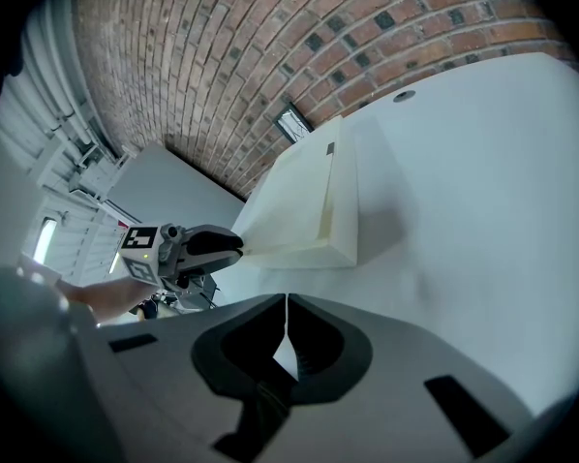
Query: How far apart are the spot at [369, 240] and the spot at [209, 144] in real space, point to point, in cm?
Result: approximately 94.0 centimetres
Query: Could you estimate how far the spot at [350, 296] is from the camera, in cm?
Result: approximately 14.8 centimetres
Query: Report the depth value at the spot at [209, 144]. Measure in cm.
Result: approximately 71.4 centimetres
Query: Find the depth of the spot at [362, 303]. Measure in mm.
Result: approximately 134 millimetres
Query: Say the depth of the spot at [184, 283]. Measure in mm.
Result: approximately 207 millimetres
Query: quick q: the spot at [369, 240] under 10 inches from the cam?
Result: yep
